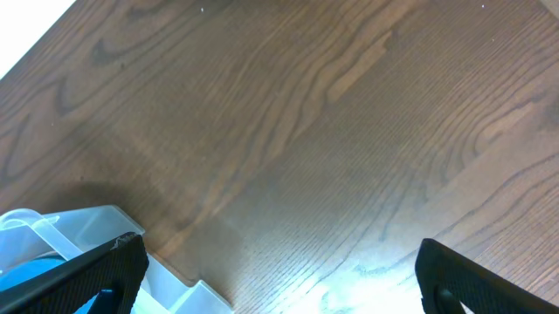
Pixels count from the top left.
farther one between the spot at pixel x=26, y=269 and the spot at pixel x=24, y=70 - The spot at pixel x=24, y=70.
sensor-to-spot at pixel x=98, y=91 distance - 39.9 cm.
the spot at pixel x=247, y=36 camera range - 38.0 cm.
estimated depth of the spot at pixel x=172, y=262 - 39.8 cm.
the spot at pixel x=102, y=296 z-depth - 8.2 cm.
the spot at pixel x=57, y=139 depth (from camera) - 40.6 cm.
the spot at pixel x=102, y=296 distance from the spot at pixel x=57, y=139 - 42.4 cm.
